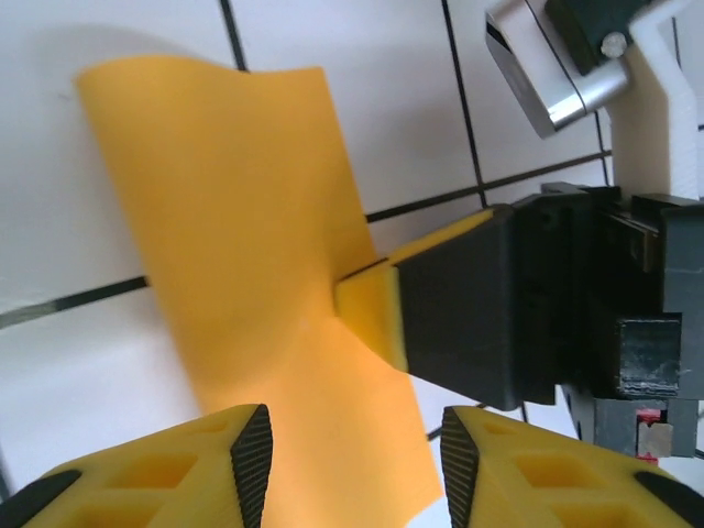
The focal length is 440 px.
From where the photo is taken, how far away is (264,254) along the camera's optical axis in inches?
6.05

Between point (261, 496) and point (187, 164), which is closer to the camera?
point (261, 496)

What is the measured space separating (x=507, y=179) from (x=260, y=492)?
0.181 meters

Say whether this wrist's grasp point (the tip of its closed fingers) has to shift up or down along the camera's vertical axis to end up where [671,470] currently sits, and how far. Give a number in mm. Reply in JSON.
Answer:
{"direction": "down", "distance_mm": 104}

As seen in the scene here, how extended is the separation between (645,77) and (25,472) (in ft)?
0.654

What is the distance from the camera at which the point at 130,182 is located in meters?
0.133

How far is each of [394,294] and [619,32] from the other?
0.294ft

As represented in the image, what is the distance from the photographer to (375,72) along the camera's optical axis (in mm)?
176

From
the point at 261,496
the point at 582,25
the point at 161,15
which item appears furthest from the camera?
the point at 161,15

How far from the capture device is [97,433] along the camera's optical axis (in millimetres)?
131

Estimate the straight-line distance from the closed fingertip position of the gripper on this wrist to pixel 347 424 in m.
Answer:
0.083

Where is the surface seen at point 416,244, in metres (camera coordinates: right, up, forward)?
(0.025, 0.008, 0.163)

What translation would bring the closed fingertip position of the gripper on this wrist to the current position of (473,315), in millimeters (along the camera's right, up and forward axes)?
(35, 20, 34)

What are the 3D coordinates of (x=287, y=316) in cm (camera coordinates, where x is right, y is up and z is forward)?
(-2.3, -1.8, 15.8)

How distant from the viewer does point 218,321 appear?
0.146 meters

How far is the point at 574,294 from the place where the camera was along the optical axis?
123 mm

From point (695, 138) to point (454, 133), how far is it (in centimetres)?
10.1

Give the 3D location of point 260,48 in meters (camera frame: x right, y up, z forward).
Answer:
(-0.032, 0.077, 0.153)

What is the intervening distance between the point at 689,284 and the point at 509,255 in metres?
0.042

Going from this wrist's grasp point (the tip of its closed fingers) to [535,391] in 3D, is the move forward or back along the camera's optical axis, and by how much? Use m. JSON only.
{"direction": "forward", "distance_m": 0.038}

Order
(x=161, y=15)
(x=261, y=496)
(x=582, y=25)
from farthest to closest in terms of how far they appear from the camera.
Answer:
(x=161, y=15), (x=582, y=25), (x=261, y=496)

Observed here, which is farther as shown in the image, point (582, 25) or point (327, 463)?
point (327, 463)

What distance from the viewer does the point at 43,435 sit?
0.124 metres

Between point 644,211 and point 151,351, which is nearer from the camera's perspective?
point 644,211

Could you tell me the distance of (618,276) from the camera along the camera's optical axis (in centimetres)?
11.3

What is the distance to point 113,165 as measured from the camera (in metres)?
0.131

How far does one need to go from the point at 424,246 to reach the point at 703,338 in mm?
76
